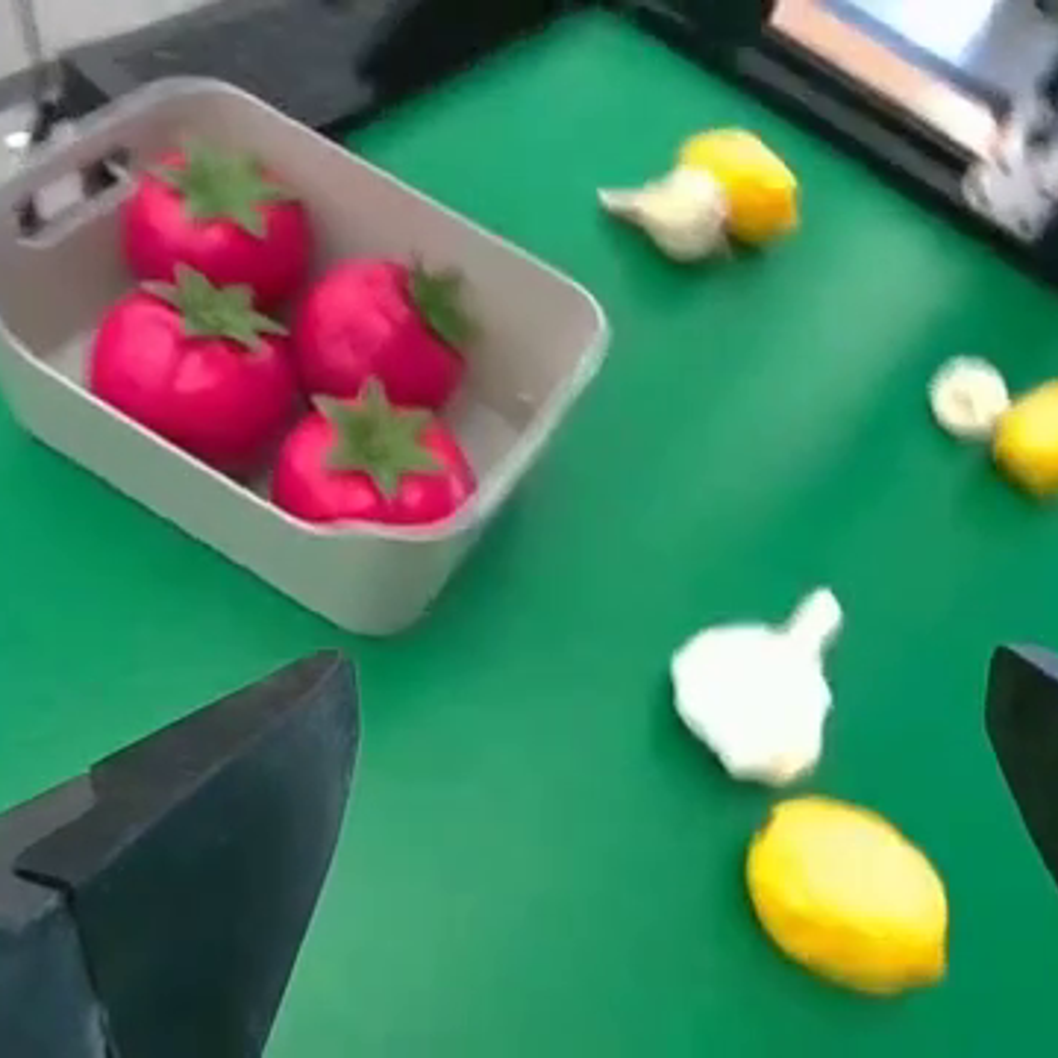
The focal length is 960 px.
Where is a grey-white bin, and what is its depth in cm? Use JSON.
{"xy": [39, 283], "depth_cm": 34.1}
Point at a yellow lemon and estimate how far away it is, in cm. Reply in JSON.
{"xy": [844, 883], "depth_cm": 30.0}
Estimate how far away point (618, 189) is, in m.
0.540
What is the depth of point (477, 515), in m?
0.304
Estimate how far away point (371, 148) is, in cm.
50.0
